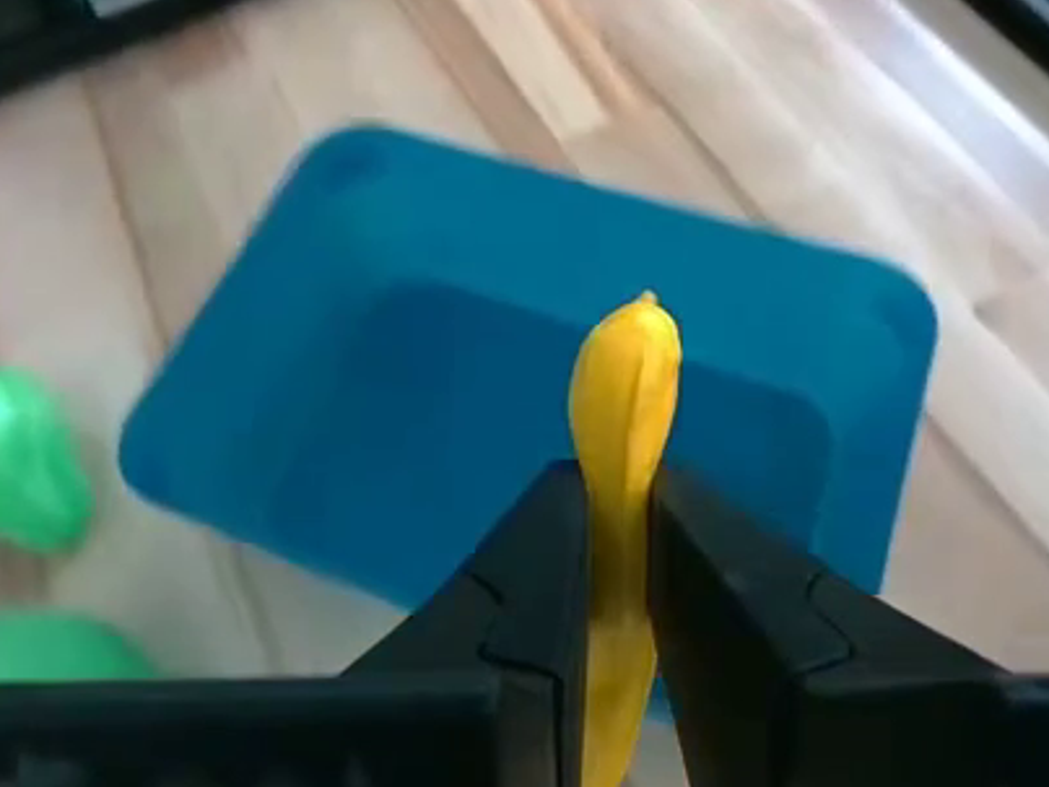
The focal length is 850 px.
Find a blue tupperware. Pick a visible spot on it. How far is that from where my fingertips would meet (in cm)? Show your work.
Where the fingertips would meet: at (635, 502), depth ≈ 10.9 cm
Blue tupperware: at (346, 424), depth ≈ 28.2 cm
Forward = object depth - fingertip depth = 28.2 - 10.9 = 17.3 cm
Right of the fingertips ≈ -8.0 cm
Down from the fingertips ≈ 0.4 cm
Straight-line distance = √(forward² + right² + down²) = √(17.3² + (-8.0)² + 0.4²) = 19.1 cm
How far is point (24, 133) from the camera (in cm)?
36.1
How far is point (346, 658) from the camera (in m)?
0.249
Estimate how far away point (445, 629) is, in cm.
6.5
